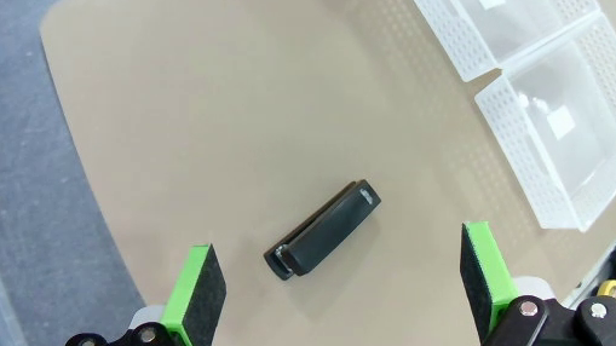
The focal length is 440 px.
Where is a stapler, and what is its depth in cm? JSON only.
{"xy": [322, 229], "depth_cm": 37.8}
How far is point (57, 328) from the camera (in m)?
1.025
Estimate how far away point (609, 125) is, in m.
0.588
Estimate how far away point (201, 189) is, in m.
0.408
